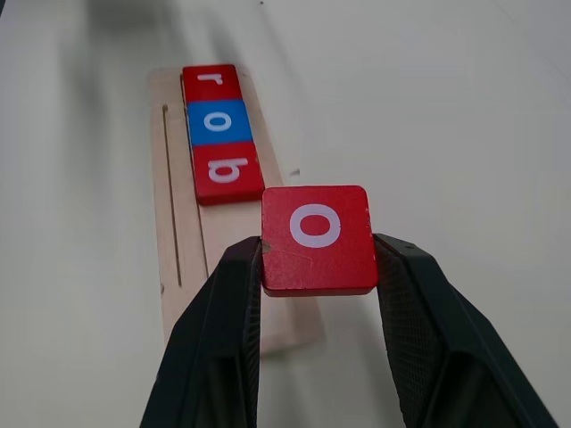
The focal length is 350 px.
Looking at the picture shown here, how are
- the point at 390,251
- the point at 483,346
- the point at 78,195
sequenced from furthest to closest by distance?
the point at 78,195, the point at 390,251, the point at 483,346

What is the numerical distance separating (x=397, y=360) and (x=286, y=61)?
0.204 metres

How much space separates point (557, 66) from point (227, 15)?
0.247 m

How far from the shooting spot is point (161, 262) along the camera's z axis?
0.490 feet

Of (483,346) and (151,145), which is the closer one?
(483,346)

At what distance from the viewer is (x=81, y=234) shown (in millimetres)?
157

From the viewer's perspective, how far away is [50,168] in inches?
6.75

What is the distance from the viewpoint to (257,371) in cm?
7.4

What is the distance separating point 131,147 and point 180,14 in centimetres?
12.1

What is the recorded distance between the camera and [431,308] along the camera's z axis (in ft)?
0.213

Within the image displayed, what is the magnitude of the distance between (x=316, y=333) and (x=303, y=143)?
0.338ft

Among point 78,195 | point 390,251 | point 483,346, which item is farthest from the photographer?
point 78,195

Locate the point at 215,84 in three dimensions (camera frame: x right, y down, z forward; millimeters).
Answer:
(-36, -70, 192)

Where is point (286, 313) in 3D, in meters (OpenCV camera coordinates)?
(0.002, 0.041, 0.145)

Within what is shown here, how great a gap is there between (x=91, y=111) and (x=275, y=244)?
0.157 metres

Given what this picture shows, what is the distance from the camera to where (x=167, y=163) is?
17.1 cm

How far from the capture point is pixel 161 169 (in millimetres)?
169

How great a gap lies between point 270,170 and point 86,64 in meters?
0.136

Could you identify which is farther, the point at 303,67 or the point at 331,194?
the point at 303,67

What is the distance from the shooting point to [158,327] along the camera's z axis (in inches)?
5.58

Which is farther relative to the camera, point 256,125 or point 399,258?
point 256,125

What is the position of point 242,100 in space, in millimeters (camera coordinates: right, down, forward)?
(-21, -60, 188)

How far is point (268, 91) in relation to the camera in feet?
0.705
